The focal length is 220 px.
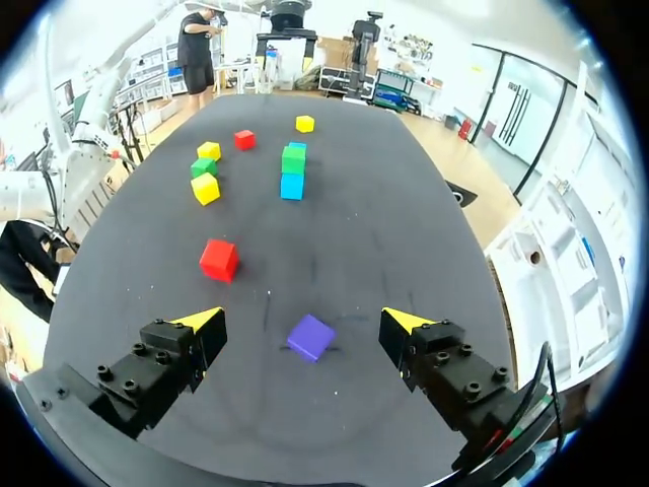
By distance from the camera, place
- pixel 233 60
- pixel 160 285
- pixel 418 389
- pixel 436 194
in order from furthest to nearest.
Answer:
pixel 233 60 → pixel 436 194 → pixel 160 285 → pixel 418 389

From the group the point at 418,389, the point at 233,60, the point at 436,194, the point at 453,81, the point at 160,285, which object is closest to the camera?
the point at 418,389

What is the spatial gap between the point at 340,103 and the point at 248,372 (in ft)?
2.53

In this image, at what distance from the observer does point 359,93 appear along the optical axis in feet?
6.82

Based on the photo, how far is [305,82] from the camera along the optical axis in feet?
10.00

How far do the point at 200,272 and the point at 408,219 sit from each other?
287 millimetres

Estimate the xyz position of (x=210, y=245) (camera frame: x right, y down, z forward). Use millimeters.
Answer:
(-104, 8, 203)

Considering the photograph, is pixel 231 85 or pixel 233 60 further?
pixel 231 85

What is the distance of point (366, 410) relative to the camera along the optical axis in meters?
0.14

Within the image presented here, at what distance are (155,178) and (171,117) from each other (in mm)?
3430

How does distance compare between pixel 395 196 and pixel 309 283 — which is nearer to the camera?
pixel 309 283

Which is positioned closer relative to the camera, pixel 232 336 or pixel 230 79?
pixel 232 336

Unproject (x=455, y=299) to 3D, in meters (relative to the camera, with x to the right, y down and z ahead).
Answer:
(0.180, 0.079, 0.216)

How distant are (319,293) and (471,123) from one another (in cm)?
466.4

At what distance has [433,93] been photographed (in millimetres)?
3074

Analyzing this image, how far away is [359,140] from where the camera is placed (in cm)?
44.9

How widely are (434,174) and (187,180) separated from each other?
490 mm

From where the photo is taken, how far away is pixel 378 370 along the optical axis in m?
0.17

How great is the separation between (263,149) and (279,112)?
0.23 metres

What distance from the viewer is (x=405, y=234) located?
27.6 centimetres

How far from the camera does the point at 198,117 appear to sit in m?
0.50

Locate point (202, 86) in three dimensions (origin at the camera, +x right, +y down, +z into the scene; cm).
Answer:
(-107.2, -147.4, 151.3)

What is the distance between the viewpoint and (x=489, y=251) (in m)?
1.17
